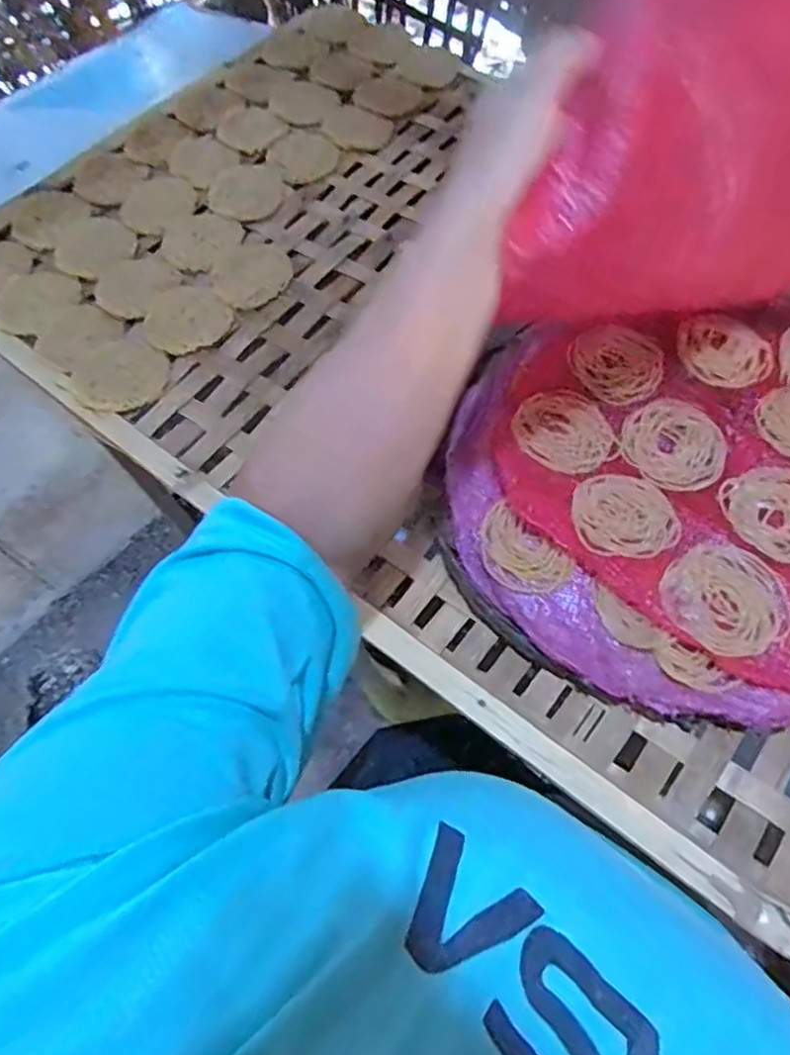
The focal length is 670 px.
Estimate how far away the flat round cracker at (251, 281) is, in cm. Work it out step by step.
Edge pixels: (224, 302), (279, 249)
True size ~ 7.4 cm
Size in pixels = sqrt((279 - 224)**2 + (302 - 249)**2) = 76 px
Depth = focal length * true size / size in pixels = 670 * 7.4 / 76 = 65.2 cm
